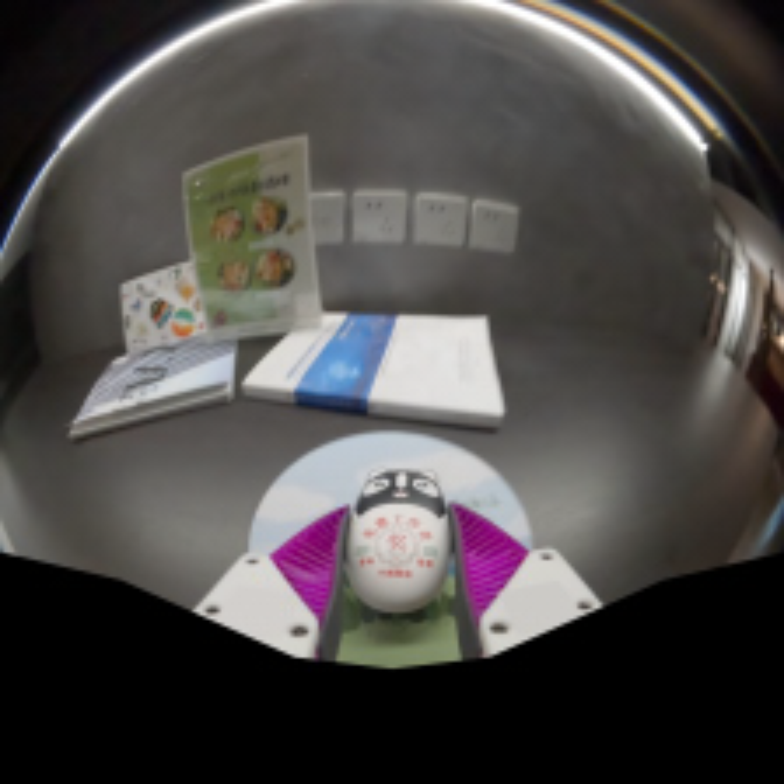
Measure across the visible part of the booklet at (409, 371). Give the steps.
Actual size ≈ 30.5 cm
Opposite edges: (253, 371), (495, 371)
Size in pixels = 495 - 253 = 242 px
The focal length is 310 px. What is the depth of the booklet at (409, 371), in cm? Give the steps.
Distance from the camera = focal length × actual size / size in pixels = 310 × 30.5 / 242 = 39.1 cm
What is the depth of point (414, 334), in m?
0.449
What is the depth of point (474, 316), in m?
0.571
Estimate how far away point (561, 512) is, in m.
0.223
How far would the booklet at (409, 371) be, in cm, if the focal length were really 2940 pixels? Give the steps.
Distance from the camera = focal length × actual size / size in pixels = 2940 × 30.5 / 242 = 370.5 cm
